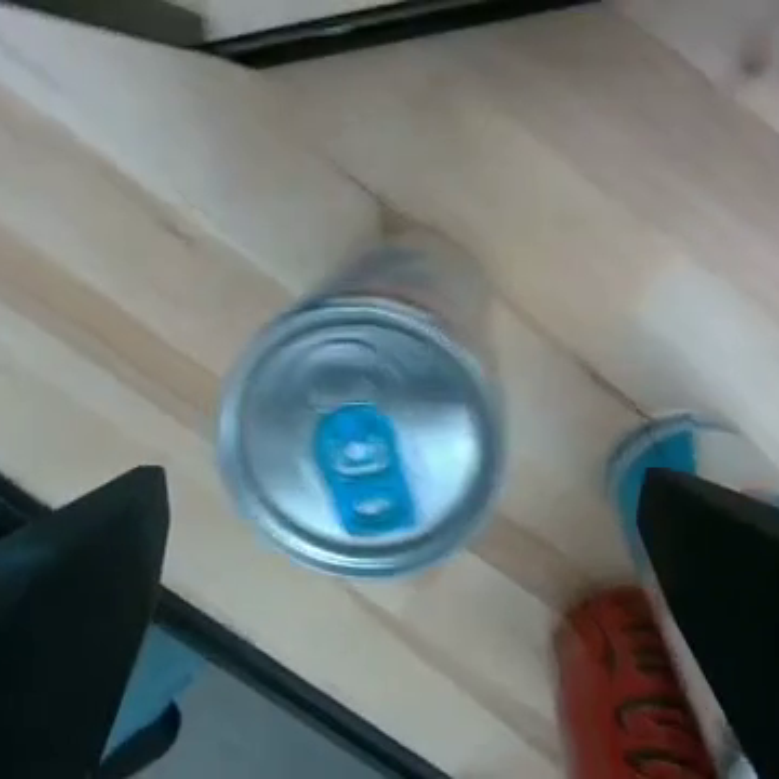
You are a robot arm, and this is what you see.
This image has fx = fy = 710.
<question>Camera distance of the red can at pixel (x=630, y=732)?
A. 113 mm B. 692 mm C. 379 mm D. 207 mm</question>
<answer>D</answer>
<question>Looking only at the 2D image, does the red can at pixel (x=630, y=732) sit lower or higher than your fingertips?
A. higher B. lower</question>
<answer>B</answer>
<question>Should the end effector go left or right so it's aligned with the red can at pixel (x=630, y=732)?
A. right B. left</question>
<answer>A</answer>
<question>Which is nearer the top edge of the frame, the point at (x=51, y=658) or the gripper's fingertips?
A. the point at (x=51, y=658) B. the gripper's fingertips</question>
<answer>B</answer>
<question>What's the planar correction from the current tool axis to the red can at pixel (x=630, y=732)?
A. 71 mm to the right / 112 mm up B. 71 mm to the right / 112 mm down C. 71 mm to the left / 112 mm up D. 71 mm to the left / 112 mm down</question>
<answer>B</answer>
